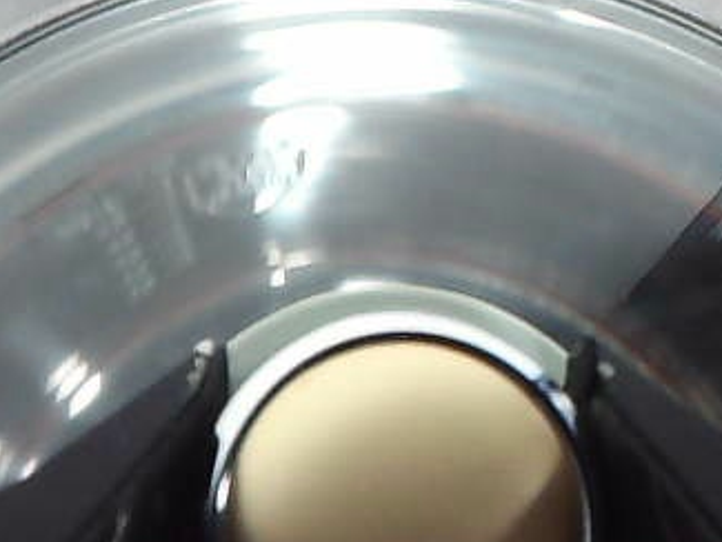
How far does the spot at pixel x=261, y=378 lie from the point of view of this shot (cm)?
11.1 cm
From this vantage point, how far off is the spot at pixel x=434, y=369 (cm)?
10.8 cm
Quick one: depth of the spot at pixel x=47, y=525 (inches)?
3.5 in
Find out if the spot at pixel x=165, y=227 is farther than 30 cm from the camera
No
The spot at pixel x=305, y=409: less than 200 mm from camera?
Yes
